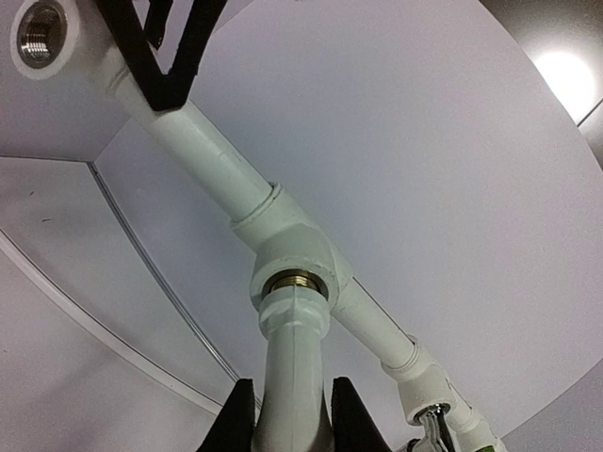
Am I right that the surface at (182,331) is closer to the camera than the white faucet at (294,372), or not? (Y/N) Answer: N
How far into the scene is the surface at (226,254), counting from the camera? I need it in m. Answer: 0.648 metres
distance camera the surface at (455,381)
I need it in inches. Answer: 22.9 inches
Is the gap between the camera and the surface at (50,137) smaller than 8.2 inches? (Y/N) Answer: N
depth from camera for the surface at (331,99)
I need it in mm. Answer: 579 millimetres
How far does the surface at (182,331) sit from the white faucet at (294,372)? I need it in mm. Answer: 579 millimetres
